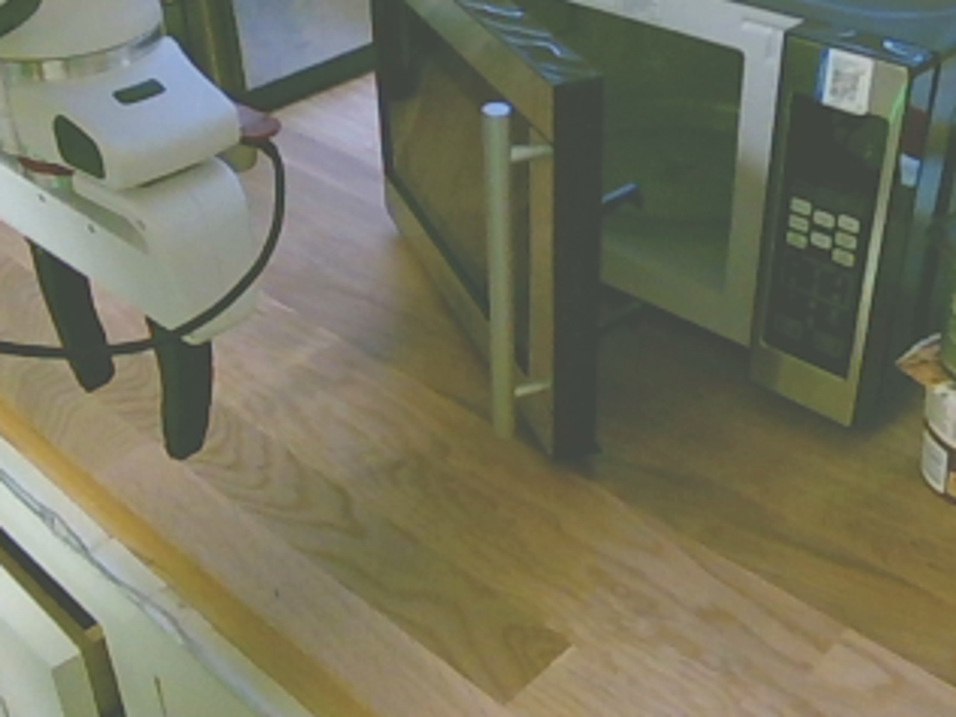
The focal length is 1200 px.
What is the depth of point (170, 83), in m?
0.524
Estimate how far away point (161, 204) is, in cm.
50.3
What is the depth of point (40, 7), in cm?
47.6
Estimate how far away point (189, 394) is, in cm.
59.5
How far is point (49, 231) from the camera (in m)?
0.590
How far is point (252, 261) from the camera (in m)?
0.538
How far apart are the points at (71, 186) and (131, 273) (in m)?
0.054
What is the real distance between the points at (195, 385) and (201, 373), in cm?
0.7
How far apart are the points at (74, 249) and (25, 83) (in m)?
0.102
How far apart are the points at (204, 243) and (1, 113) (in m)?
0.104
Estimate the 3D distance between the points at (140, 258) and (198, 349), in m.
0.067
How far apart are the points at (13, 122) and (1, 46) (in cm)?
3.4
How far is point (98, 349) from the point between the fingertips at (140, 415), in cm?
4.6
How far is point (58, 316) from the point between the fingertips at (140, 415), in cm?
6.9
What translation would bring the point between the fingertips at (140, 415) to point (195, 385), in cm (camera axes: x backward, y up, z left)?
5.2, 2.2, -4.4
